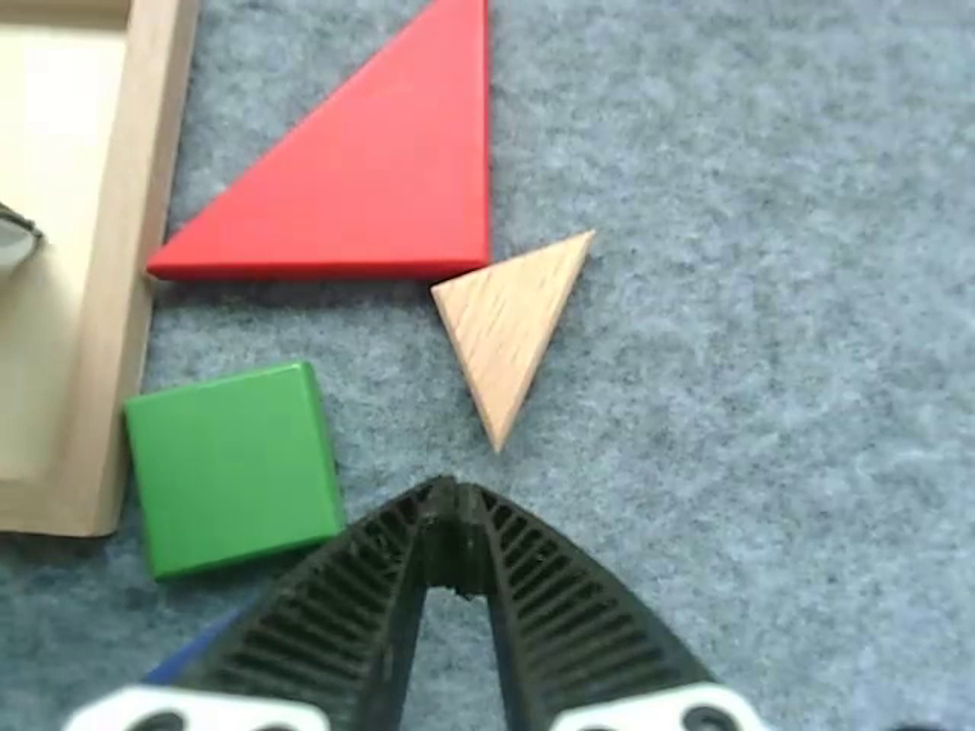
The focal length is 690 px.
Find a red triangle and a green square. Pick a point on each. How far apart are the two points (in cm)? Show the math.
Red triangle: pixel (367, 174), depth ≈ 13.7 cm
Green square: pixel (233, 465), depth ≈ 12.8 cm
Difference in the image plane ≈ 6.1 cm
Depth difference = 13.7 − 12.8 = 0.9 cm
Straight-line distance = √(difference in the image plane² + depth difference²) = √(6.1² + 0.9²) = 6.2 cm
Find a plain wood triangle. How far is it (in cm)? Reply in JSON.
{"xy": [511, 312], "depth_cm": 13.1}
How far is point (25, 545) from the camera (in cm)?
13.4
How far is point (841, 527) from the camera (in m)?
0.136
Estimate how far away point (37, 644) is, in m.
0.132
